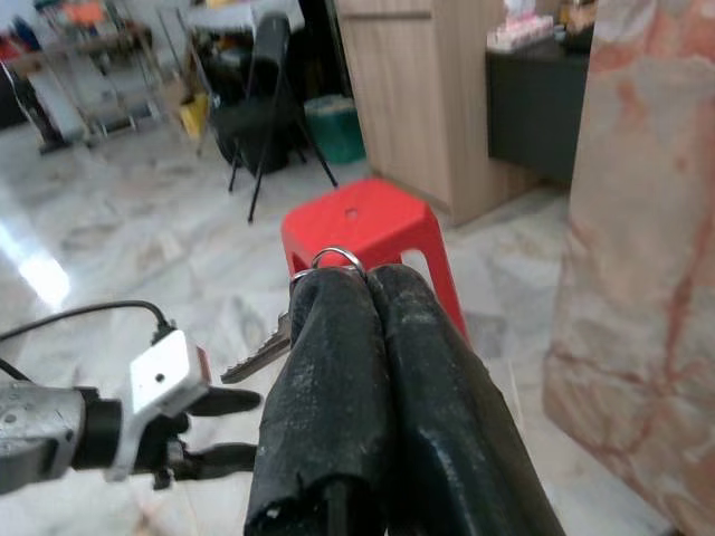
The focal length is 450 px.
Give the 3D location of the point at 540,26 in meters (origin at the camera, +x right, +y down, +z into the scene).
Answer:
(0.490, -0.620, 1.182)

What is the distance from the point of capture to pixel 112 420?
0.912 ft

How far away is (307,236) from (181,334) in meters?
0.62

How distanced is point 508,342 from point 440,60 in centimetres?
77.2

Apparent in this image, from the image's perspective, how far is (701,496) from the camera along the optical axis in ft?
1.86

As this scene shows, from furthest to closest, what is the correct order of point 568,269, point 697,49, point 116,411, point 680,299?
point 568,269, point 680,299, point 697,49, point 116,411

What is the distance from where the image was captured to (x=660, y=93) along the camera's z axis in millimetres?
390

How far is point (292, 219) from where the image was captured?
0.97 m

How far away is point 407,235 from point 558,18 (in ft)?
2.74

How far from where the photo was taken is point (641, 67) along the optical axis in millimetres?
395

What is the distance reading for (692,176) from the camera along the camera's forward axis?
0.40 m

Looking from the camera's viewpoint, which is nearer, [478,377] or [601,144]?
[478,377]

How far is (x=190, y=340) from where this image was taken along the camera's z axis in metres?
0.29

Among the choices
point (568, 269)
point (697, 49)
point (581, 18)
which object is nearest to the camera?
point (697, 49)

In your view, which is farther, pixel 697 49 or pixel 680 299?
pixel 680 299

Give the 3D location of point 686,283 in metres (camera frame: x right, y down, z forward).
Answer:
(0.335, 0.024, 0.448)

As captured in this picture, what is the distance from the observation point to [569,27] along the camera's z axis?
1143 mm

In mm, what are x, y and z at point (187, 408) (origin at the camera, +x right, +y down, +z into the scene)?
(-110, 97, 289)

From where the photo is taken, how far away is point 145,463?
0.950 ft

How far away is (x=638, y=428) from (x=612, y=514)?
0.27m

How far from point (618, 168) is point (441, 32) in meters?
0.89

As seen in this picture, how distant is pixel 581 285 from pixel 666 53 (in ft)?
1.00

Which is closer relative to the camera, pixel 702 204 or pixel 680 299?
pixel 702 204
